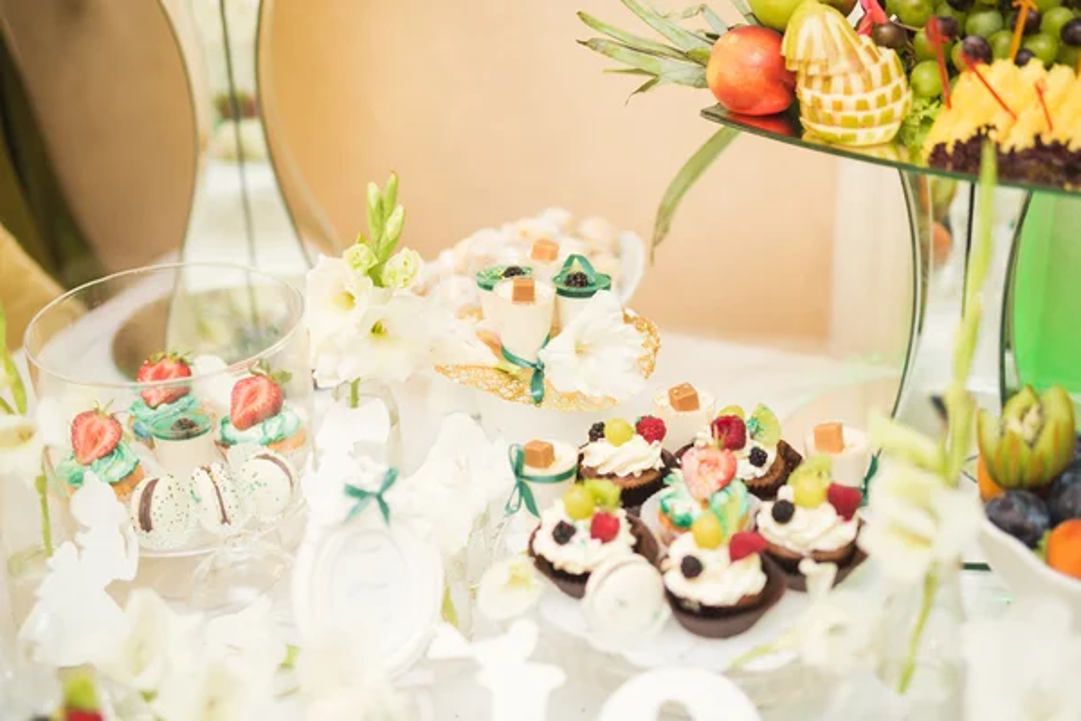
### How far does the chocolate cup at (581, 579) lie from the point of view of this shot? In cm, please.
98.6 cm

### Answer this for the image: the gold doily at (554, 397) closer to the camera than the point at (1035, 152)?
no

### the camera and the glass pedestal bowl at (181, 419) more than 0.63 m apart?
yes

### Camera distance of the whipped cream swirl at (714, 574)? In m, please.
0.974 m

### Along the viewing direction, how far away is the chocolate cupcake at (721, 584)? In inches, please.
38.0 in

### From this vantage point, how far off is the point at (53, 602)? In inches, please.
36.8 in

